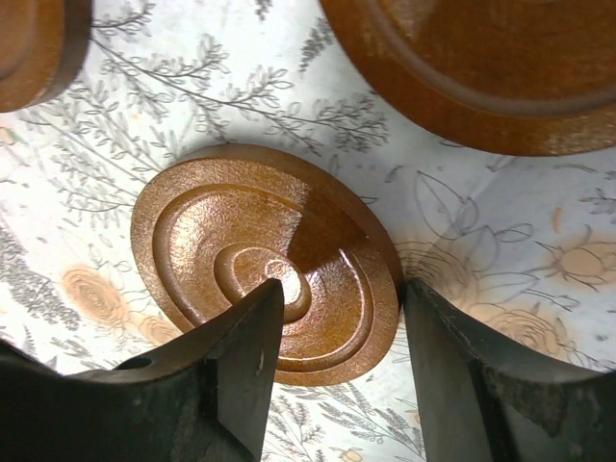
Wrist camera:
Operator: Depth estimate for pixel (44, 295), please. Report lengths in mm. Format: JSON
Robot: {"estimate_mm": 246}
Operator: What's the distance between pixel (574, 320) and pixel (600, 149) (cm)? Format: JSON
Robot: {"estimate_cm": 7}
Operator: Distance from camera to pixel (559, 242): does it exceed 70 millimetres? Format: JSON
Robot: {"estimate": true}
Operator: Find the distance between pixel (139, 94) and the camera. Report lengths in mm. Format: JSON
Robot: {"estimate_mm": 149}
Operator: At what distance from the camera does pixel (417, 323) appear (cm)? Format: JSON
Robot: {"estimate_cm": 12}
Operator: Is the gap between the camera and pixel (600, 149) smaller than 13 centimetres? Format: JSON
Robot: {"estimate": true}
